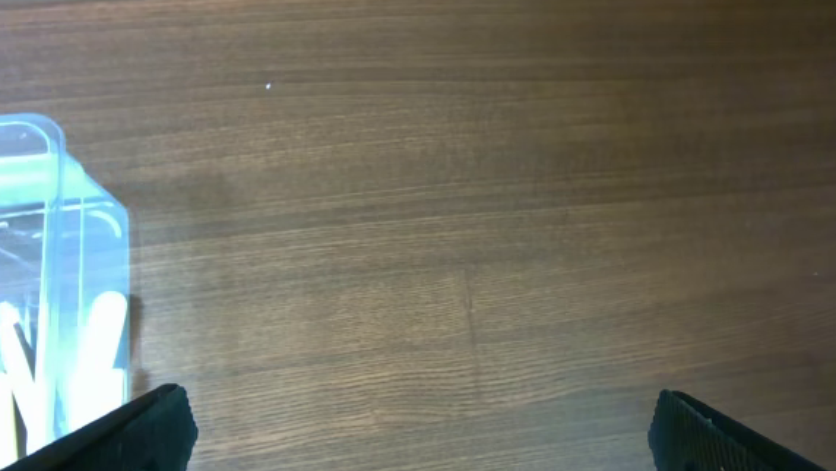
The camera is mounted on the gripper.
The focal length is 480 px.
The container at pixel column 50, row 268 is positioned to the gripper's left.
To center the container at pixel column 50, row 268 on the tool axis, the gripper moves 19.0cm left and 4.3cm down.
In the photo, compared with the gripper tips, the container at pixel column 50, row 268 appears higher.
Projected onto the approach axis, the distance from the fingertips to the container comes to 13.8cm.
